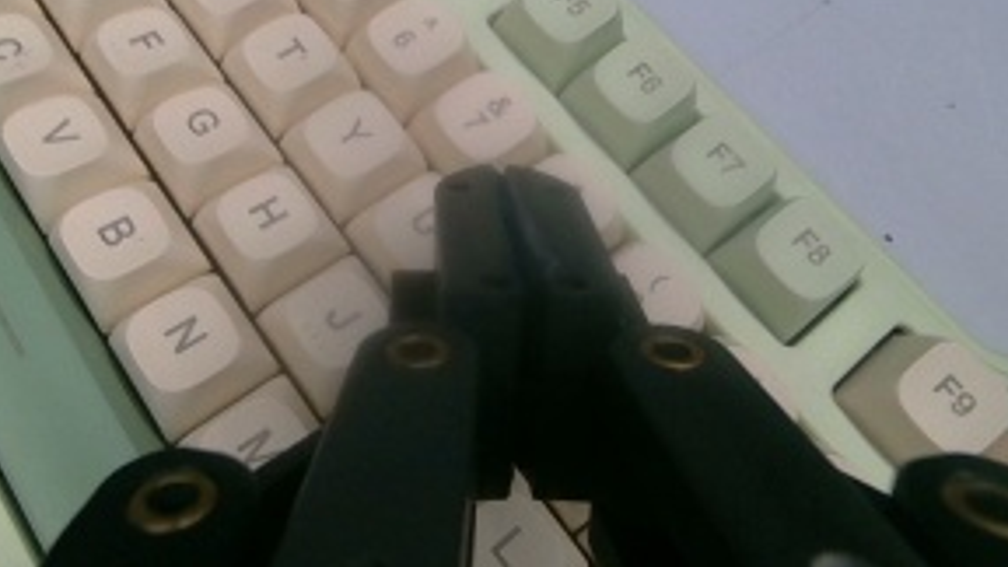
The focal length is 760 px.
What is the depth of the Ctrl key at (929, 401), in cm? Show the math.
True size: about 2.0 cm
Endpoints: (881, 450), (975, 356)
Size in the image = sqrt((975 - 881)^2 + (450 - 356)^2) = 133 px
Distance from the camera = focal length * true size / size in the image = 760 * 2.0 / 133 = 11.4 cm
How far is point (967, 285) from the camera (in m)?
0.168
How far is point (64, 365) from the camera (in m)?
0.100
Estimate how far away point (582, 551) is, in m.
0.088
